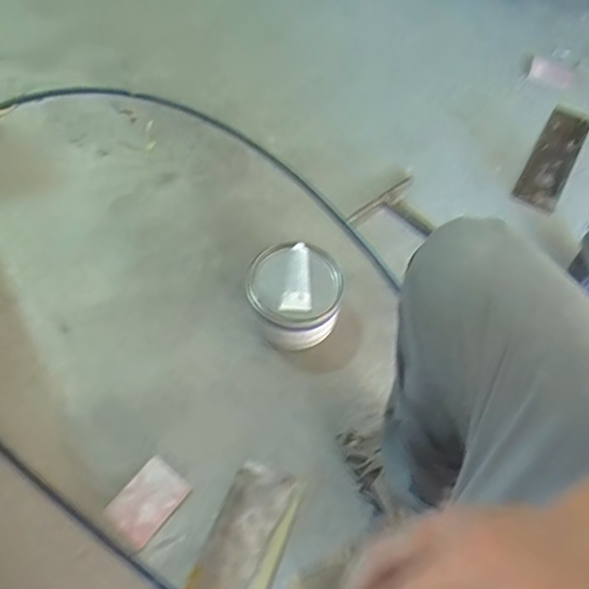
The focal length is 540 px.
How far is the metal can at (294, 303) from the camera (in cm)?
88.4
